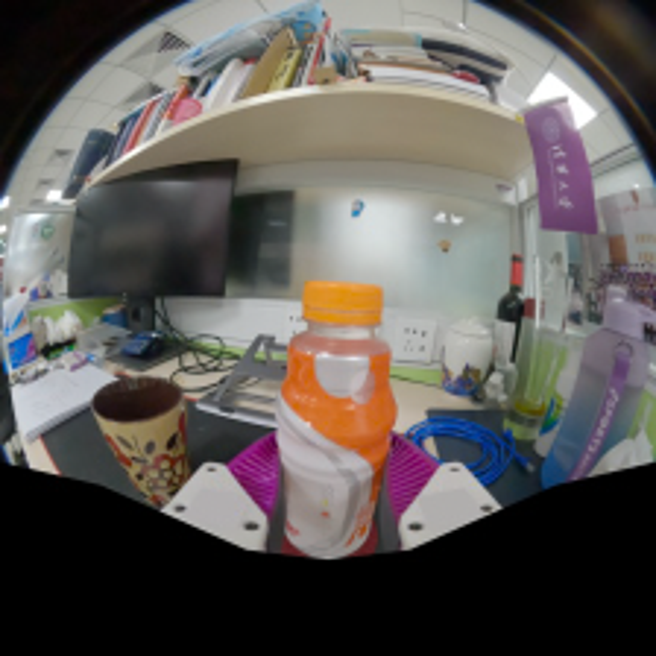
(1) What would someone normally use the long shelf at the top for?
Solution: It is normally used for storing books and papers up off the desk.
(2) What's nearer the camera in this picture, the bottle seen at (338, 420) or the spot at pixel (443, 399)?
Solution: bottle seen at (338, 420)
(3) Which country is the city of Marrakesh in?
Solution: Morocco
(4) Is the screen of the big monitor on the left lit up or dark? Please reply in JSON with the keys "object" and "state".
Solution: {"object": "monitor", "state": "dark"}
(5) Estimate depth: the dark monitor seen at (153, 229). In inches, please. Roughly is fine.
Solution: 18
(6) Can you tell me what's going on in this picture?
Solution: A gripper reaches around a drink bottle on a cluttered office desk, with a patterned cup, a coiled blue cable and a purple pennant nearby.
